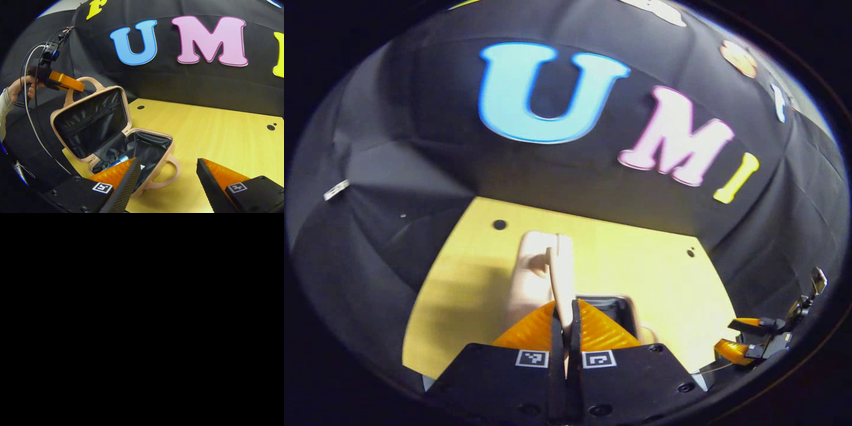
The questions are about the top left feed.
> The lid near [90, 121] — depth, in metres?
0.418 meters
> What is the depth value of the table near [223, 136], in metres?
0.431 meters
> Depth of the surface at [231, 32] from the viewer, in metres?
0.319 meters
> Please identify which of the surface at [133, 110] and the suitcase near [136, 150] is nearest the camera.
the suitcase near [136, 150]
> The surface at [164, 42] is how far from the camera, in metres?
0.552 meters
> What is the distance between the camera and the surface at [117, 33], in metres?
0.632 meters
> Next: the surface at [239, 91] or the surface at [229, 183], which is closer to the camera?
the surface at [229, 183]
